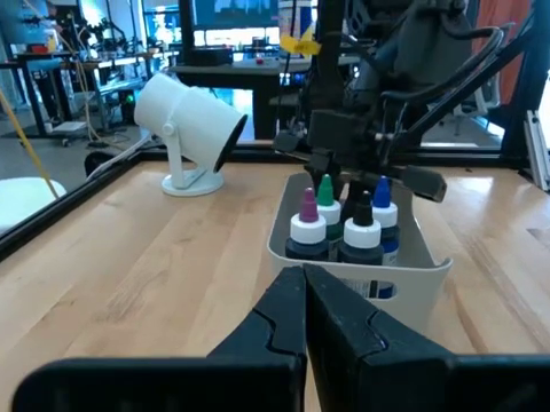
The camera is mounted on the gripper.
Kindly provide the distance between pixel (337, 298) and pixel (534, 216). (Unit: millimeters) 560 millimeters
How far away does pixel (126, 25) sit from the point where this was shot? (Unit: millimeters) Roughly 4068 millimeters.
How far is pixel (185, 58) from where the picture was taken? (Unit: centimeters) Its depth is about 127.3 centimeters.
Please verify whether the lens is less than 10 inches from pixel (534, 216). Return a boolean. False
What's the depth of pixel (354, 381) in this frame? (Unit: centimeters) Depth: 6.3 centimeters.
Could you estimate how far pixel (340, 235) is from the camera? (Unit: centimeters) Roughly 31.2 centimeters from the viewpoint.
